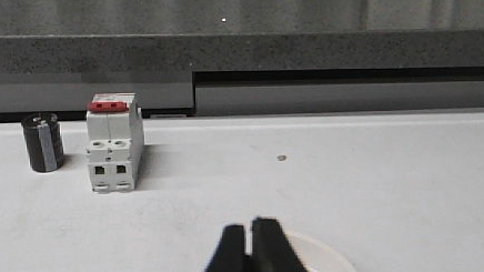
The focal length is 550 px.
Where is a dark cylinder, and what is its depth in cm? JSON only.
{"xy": [41, 128], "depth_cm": 47.5}
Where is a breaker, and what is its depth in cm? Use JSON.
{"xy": [114, 128], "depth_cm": 45.3}
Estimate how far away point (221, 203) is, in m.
0.447
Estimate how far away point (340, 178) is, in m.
0.481
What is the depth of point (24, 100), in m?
0.573
